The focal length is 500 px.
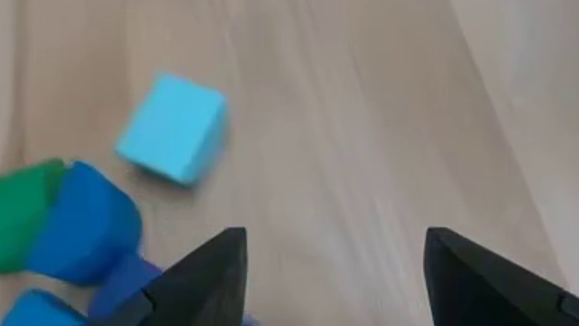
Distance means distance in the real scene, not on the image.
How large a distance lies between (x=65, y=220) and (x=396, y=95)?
0.426 feet

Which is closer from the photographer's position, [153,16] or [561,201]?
[561,201]

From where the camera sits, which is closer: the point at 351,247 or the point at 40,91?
the point at 351,247

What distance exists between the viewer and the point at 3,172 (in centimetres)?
20.2

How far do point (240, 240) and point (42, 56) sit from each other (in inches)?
6.77

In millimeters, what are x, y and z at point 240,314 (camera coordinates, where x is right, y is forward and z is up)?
(-9, 96, -29)

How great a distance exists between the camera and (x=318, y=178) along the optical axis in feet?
0.62

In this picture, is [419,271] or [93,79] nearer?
[419,271]

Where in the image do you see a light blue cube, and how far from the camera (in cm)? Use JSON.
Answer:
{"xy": [172, 125], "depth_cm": 18.5}

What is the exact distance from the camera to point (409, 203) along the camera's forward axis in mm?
184

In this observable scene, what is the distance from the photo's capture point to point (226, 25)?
22.0 centimetres

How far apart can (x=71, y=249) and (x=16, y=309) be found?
32 mm

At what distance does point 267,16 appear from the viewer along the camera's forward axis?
22.0 cm

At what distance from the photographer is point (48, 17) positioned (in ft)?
0.76

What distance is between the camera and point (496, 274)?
0.08m

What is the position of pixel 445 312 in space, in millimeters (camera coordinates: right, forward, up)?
(29, 93, -28)

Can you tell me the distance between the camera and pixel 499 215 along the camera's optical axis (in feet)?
0.59
